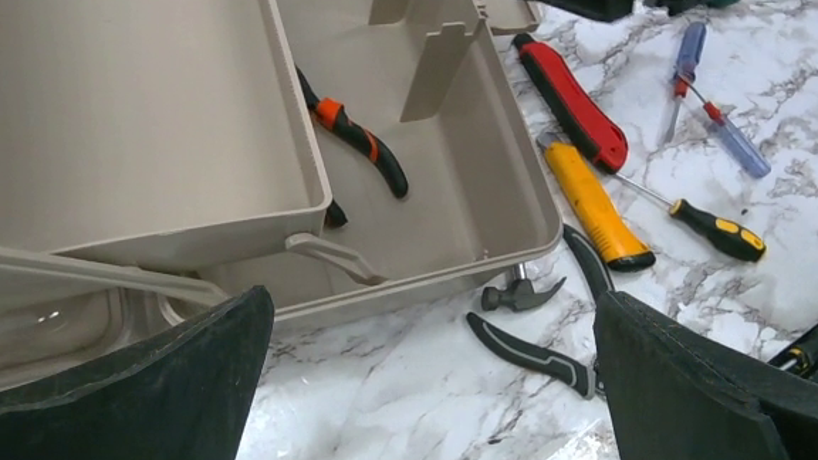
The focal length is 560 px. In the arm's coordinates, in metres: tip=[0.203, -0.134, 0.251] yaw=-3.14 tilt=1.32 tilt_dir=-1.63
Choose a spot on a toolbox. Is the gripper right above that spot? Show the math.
Toolbox: at (172, 175)
Going straight down, the gripper lands at: (359, 416)
Gap right in the picture ≈ -0.099 m
Gap up in the picture ≈ 0.079 m
Picture right, in the arm's axes = (cos(yaw), sin(yaw)) = (cos(-3.14), sin(-3.14)) = (-1.000, -0.002)
Picture up, in the arm's axes = (-sin(yaw), cos(yaw)) = (0.002, -1.000)
Move = gap right × picture right + gap up × picture up = -0.099 × (-1.000, -0.002) + 0.079 × (0.002, -1.000) = (0.099, -0.079) m
New position = tip + move = (0.203, -0.134) + (0.099, -0.079) = (0.302, -0.213) m
Distance to move = √(0.099² + (-0.079)²) = 0.127 m
Lined up (within 0.02 m)? 0.127 ≥ 0.02, so no
